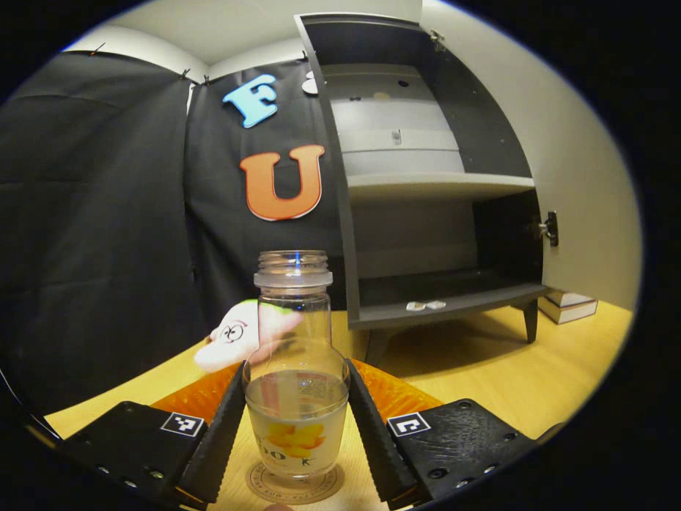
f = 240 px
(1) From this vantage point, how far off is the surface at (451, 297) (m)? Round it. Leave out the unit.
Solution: 0.35
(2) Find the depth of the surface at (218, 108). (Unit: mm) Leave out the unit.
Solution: 710
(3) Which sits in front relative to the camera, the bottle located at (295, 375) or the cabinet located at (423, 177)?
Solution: bottle
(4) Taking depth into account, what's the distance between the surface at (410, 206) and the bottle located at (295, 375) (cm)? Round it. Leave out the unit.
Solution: 51
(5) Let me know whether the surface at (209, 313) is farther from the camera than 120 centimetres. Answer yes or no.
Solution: no
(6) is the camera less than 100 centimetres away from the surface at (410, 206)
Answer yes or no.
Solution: yes
